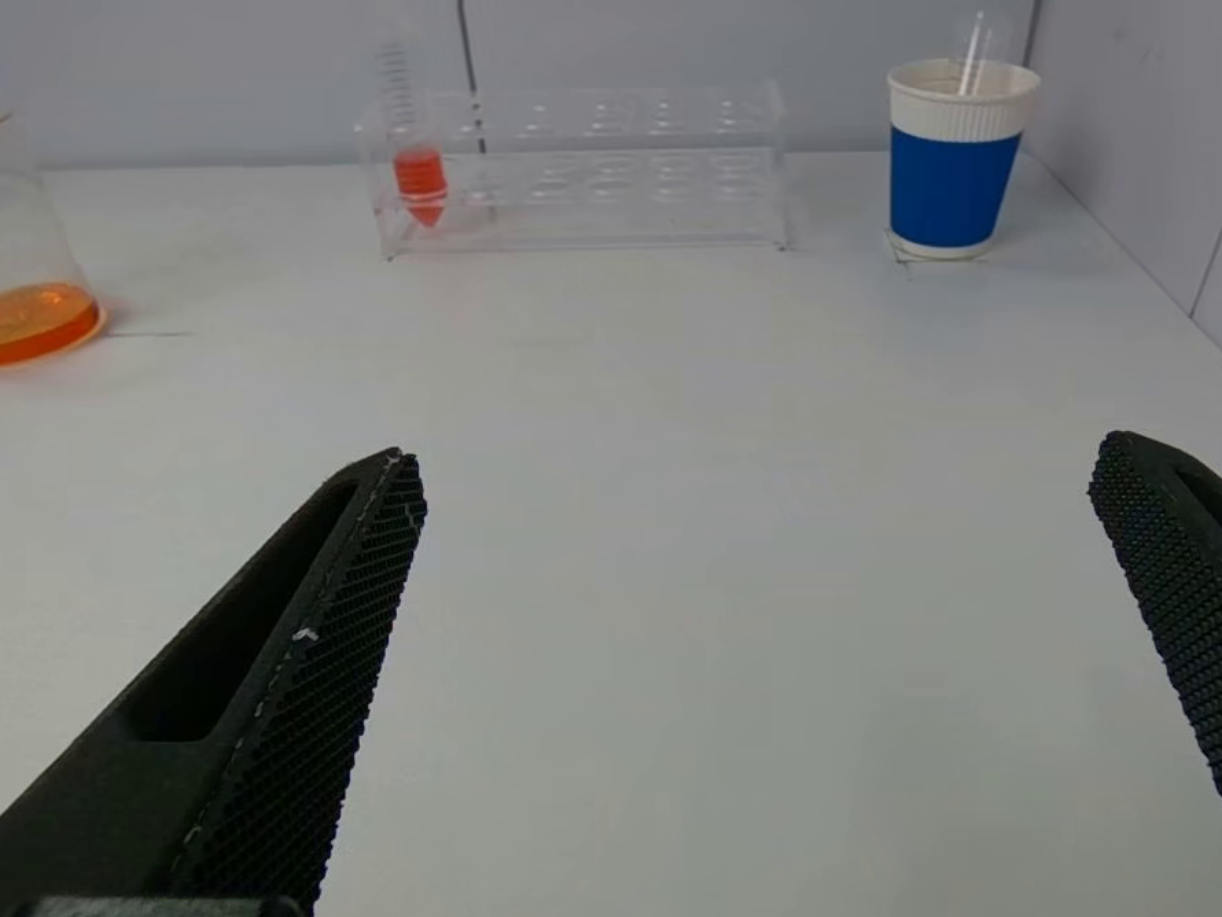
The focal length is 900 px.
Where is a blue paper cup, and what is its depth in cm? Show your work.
Location: (953, 132)
Edges: (964, 95), (964, 257)
Span in pixels = 257 - 95 = 162 px
Physical span ≈ 8.8 cm
Depth = focal length · physical span / span in pixels = 900 · 8.8 / 162 = 48.9 cm
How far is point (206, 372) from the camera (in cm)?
42.7
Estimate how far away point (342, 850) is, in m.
0.232
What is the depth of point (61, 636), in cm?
29.4
